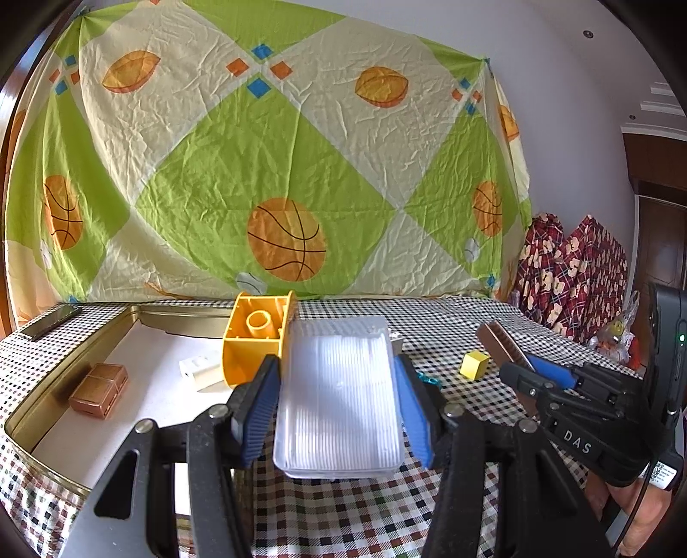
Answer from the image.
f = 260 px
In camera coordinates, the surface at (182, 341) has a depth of 308 millimeters.
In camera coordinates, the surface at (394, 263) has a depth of 570 millimeters.
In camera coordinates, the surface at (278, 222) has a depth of 466 millimeters.
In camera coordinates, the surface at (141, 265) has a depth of 412 millimeters.
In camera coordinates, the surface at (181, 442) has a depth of 63 millimeters.
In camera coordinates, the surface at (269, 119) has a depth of 401 millimeters.
